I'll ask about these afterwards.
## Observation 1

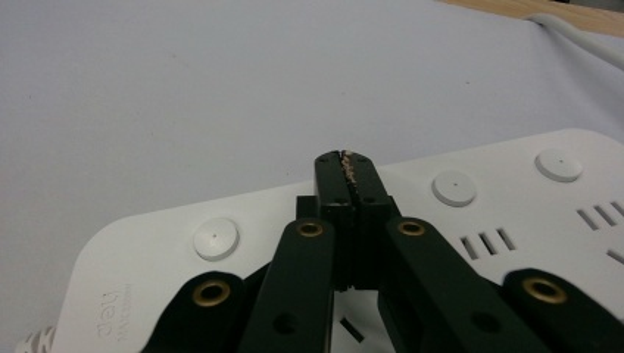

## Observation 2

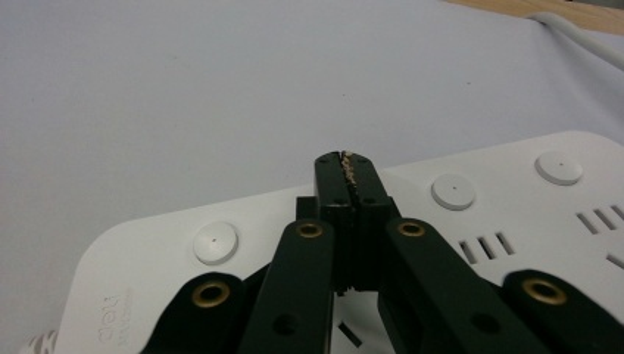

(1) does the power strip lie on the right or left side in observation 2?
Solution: right
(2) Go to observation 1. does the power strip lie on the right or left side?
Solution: right
